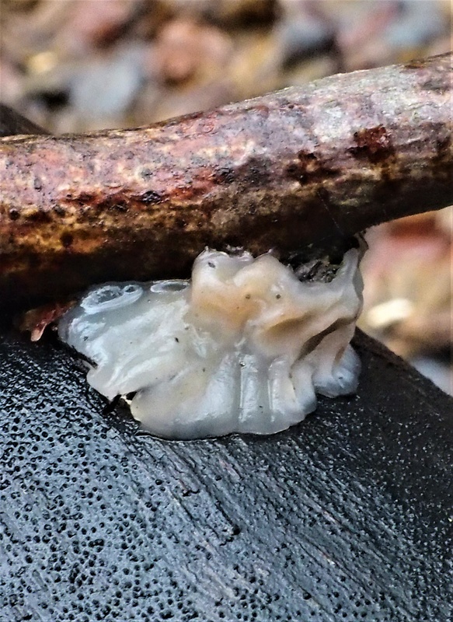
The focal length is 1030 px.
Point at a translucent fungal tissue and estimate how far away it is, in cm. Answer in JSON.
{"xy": [221, 344], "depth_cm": 8.5}
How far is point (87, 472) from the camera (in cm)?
8.0
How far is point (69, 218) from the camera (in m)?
0.083
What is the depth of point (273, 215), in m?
0.086
